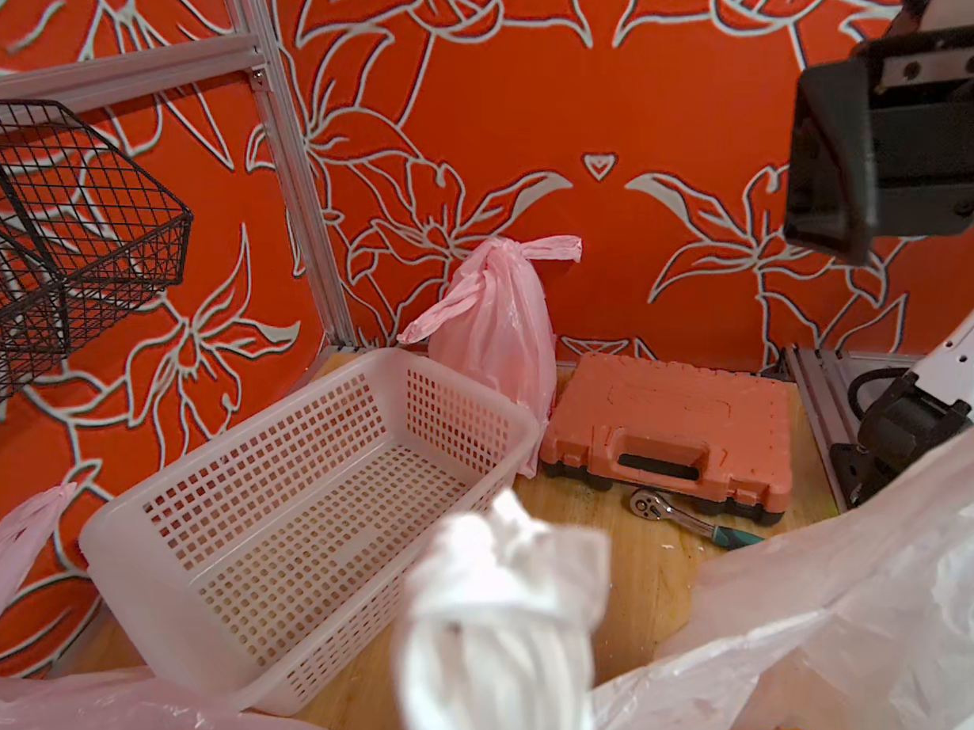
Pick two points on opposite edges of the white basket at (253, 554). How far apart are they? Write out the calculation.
Real span ≈ 36.9 cm
Edge pixels: (146, 662), (447, 368)
Apparent span = √((447 - 146)² + (662 - 368)²) = 421 px
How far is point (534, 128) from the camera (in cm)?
70.0
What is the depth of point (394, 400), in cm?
67.3
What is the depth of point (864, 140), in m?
0.195
